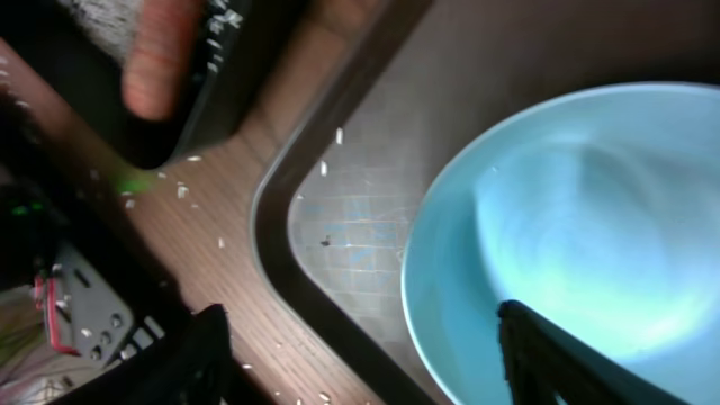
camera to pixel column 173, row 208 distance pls Somewhere near 224 millimeters.
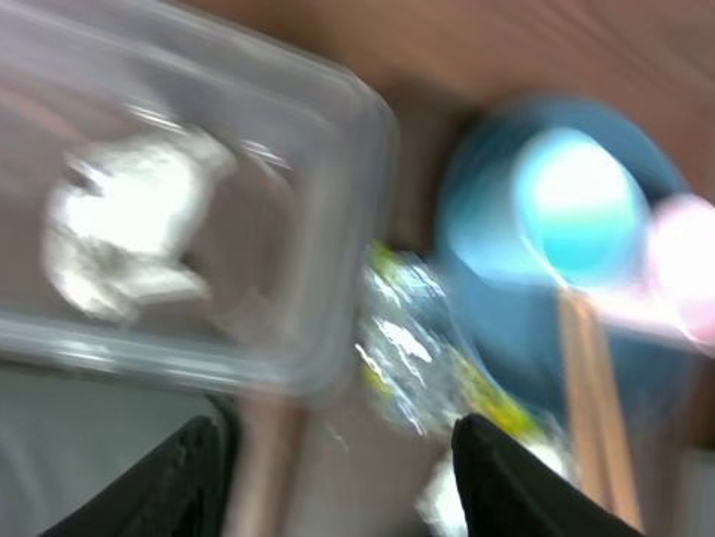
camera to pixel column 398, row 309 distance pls Somewhere near 291 millimeters.
